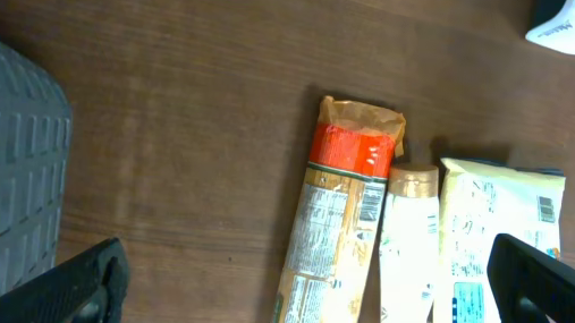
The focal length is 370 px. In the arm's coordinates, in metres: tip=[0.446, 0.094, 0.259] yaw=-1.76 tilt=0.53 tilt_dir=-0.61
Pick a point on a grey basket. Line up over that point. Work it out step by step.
Grey basket: pixel (8, 108)
Spot straight below the gripper: (245, 166)
Gap right in the picture ≈ -0.130 m
Gap up in the picture ≈ 0.043 m
Picture right, in the arm's axes = (cos(yaw), sin(yaw)) = (cos(-1.76), sin(-1.76)) = (-0.188, -0.982)
Picture up, in the arm's axes = (-sin(yaw), cos(yaw)) = (0.982, -0.188)
Move = gap right · picture right + gap up · picture up = -0.130 · (-0.188, -0.982) + 0.043 · (0.982, -0.188) = (0.067, 0.120) m
New position = tip + move = (0.446, 0.094) + (0.067, 0.120) = (0.513, 0.214) m
Length of the move = √(0.067² + 0.120²) = 0.137 m
Lined up to begin with (within 0.02 m)? 0.137 ≥ 0.02, so no
